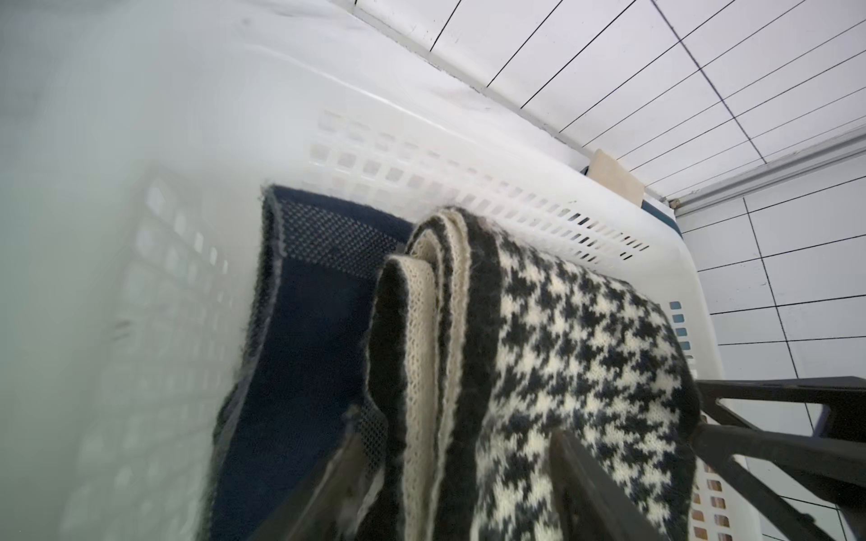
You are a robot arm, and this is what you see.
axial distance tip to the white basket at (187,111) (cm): 2.3
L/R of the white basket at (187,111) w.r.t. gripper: left
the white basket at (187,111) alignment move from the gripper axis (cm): 6.4 left, then 8.7 up
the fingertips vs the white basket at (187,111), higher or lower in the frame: lower
